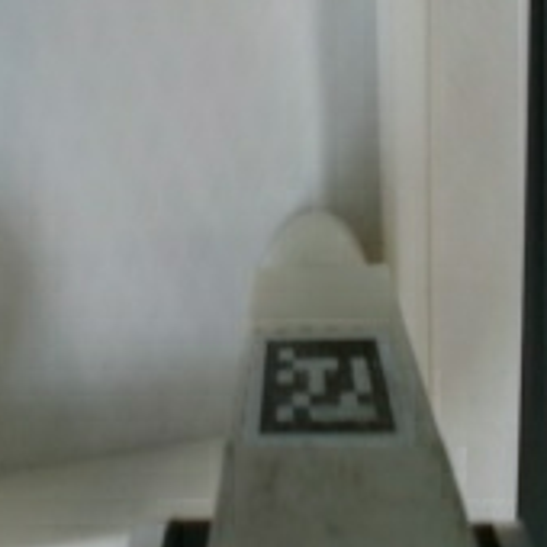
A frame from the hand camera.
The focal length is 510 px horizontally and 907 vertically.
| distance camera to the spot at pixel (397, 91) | 10.6 centimetres |
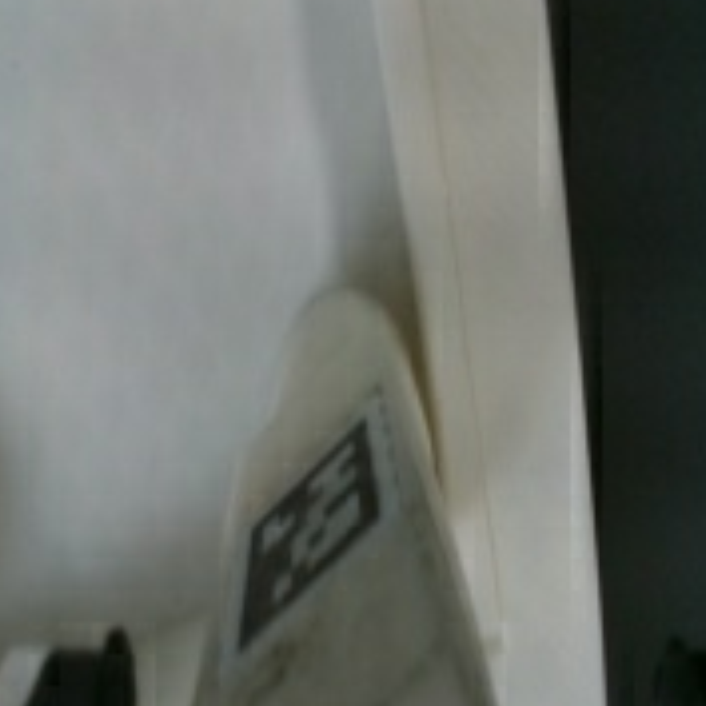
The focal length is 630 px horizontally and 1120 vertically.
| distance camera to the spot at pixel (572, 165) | 14.2 centimetres |
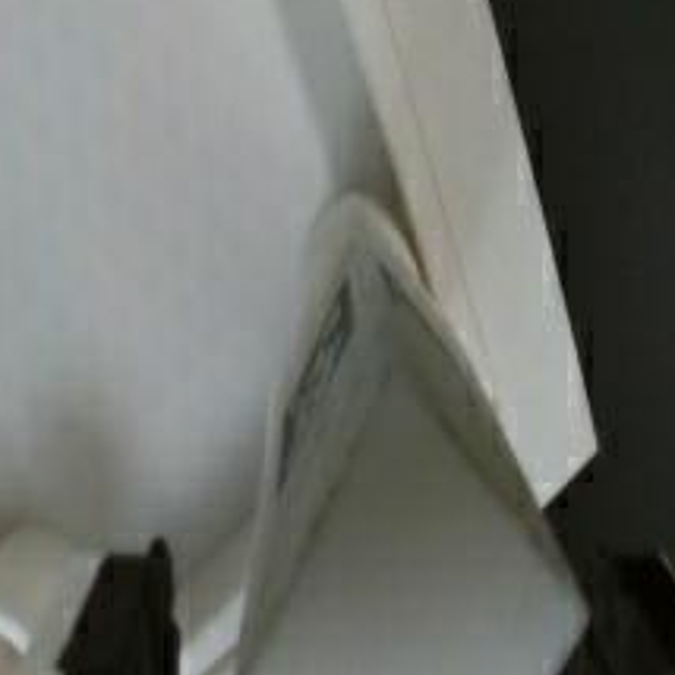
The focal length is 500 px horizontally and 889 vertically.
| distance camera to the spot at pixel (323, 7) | 13.4 centimetres |
